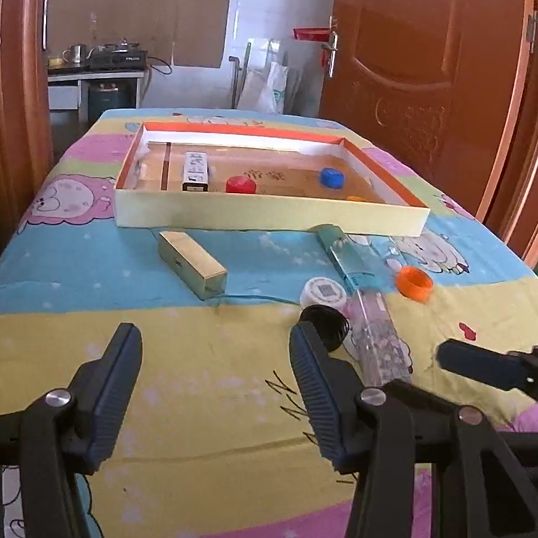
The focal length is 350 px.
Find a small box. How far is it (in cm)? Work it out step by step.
Pixel: (191, 263)
Endpoints: (178, 275), (205, 250)
Span in the image = sqrt((205 - 178)**2 + (275 - 250)**2) = 37 px
Physical span ~ 2.5 cm
Distance from the camera = focal length * physical span / span in the image = 350 * 2.5 / 37 = 23.6 cm
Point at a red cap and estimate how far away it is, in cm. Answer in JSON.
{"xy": [244, 184], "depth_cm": 33.7}
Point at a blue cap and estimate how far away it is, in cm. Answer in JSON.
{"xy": [332, 179], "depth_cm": 37.9}
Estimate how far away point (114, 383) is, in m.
0.09
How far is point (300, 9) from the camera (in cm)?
197.8
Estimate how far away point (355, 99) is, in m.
1.03
